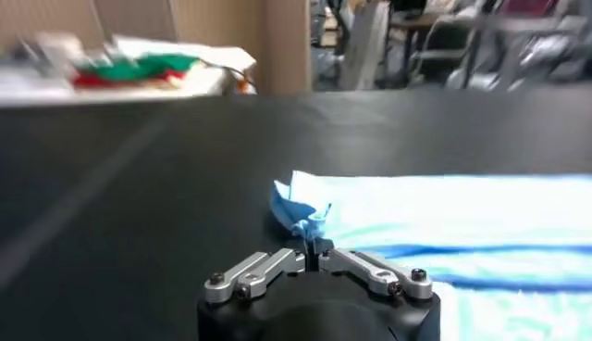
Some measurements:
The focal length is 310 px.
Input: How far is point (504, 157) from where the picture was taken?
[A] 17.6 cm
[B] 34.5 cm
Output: [B] 34.5 cm
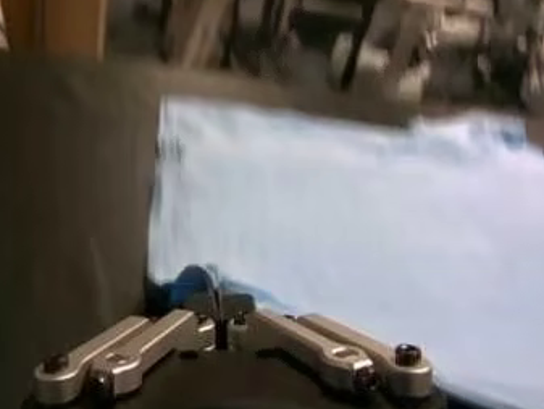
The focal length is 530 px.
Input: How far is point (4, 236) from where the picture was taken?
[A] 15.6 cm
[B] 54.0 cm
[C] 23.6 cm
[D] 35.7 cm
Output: [D] 35.7 cm
